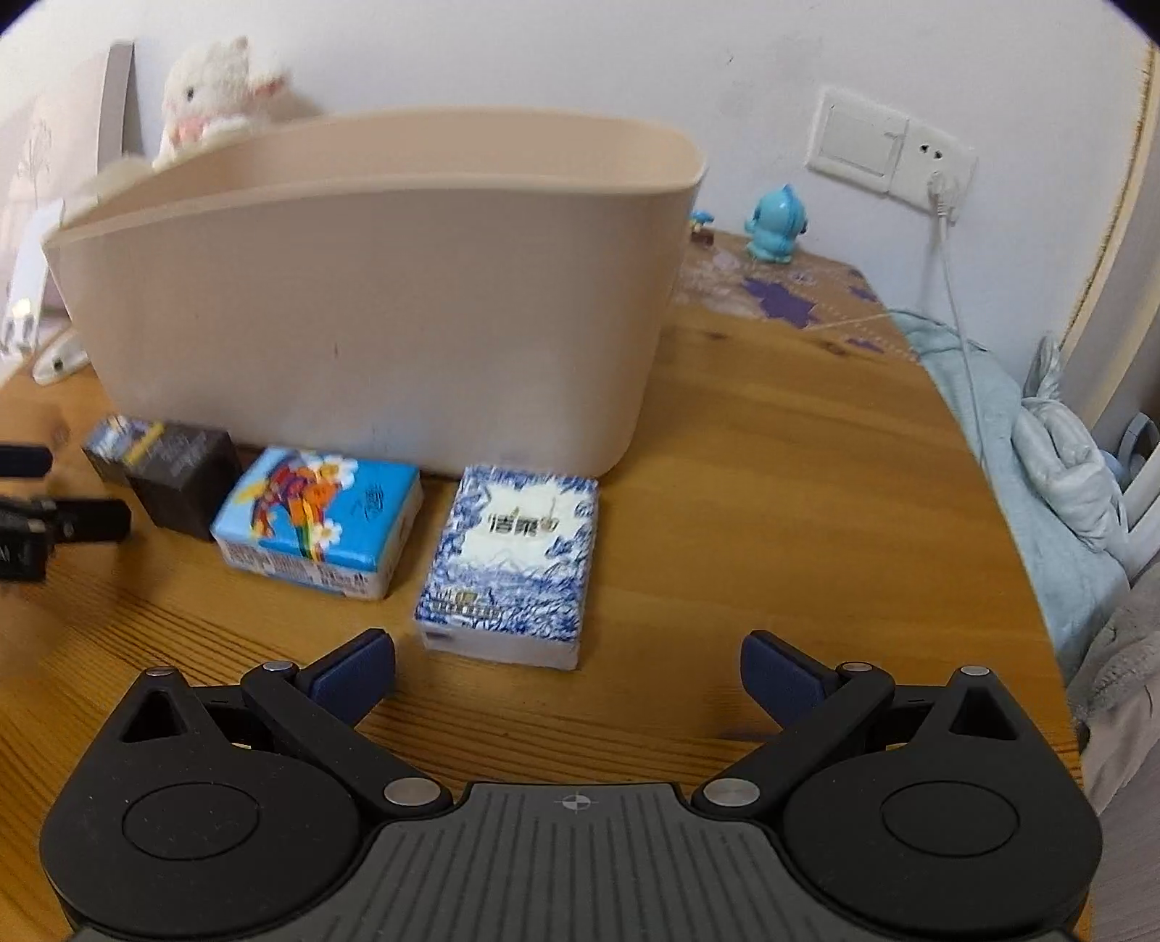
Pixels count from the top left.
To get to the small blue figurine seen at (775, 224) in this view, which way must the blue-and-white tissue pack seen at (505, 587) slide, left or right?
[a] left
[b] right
b
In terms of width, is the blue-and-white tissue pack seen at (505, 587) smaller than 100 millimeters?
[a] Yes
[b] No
a
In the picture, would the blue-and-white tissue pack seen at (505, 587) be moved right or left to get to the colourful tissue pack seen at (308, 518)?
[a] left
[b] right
a
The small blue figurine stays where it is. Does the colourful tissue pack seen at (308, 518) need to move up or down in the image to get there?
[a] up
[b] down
a
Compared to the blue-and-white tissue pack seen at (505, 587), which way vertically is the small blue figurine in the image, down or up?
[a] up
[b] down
a
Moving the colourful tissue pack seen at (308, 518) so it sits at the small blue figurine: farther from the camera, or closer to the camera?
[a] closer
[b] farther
b
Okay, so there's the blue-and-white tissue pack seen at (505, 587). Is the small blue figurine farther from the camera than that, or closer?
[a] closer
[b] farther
b
